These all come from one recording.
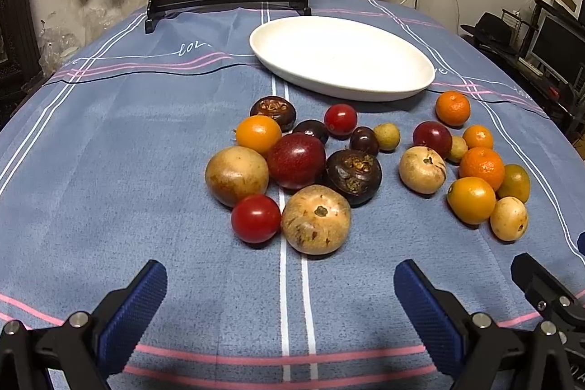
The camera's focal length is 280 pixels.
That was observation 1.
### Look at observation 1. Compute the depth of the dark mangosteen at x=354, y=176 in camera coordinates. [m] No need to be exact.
0.19

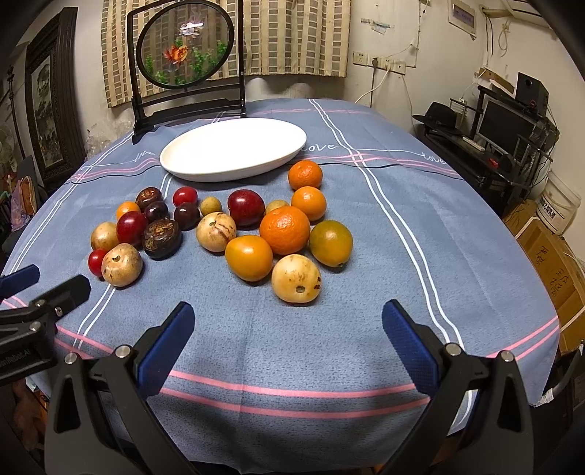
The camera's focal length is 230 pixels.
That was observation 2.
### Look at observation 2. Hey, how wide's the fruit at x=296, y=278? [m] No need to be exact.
0.04

